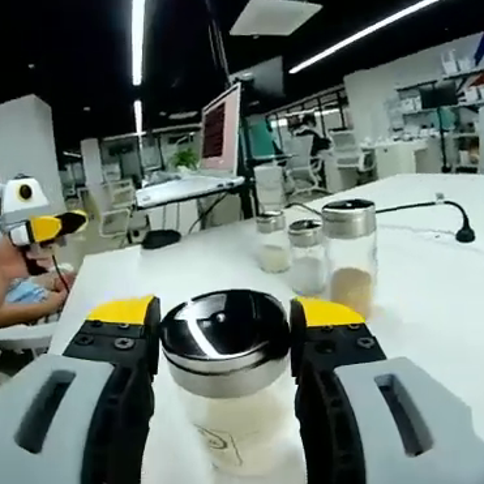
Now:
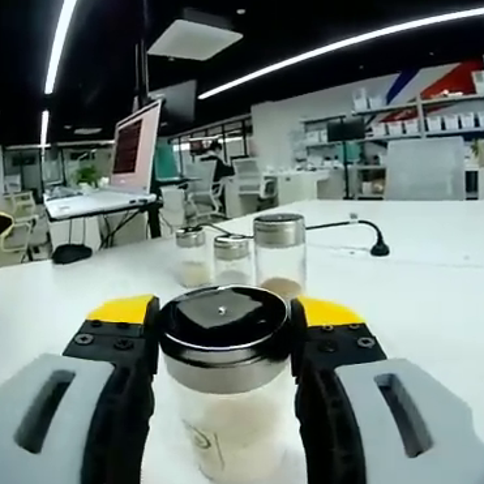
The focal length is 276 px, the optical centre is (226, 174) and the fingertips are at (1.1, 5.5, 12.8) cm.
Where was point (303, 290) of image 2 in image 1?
[373, 281]
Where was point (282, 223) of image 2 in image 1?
[352, 211]
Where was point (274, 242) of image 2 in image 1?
[342, 232]
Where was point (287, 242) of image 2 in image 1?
[356, 232]
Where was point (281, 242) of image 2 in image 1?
[349, 232]
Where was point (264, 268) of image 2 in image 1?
[334, 258]
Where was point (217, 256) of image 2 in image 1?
[292, 243]
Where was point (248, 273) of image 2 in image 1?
[322, 261]
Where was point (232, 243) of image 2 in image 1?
[306, 230]
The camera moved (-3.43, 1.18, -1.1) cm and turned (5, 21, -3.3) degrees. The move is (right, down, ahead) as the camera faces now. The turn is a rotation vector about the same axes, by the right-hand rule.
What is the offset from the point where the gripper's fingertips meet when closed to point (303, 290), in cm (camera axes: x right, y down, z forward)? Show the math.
Match in image 1: (373, 281)
Lens distortion: too large to triangulate
Estimated depth ~ 27.4 cm
Right of the camera ~ 8.4 cm
Down from the camera ~ 12.6 cm
Offset = (right, down, depth) - fingertips = (8.4, 12.6, 27.4) - (1.1, 5.5, 12.8) = (7.3, 7.1, 14.6) cm
Between the fingers? no
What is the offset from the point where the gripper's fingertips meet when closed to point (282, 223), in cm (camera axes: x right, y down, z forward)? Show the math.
Match in image 1: (352, 211)
Lens distortion: too large to triangulate
Estimated depth ~ 26.5 cm
Right of the camera ~ 5.5 cm
Down from the camera ~ 4.8 cm
Offset = (right, down, depth) - fingertips = (5.5, 4.8, 26.5) - (1.1, 5.5, 12.8) = (4.4, -0.7, 13.7) cm
Between the fingers? no
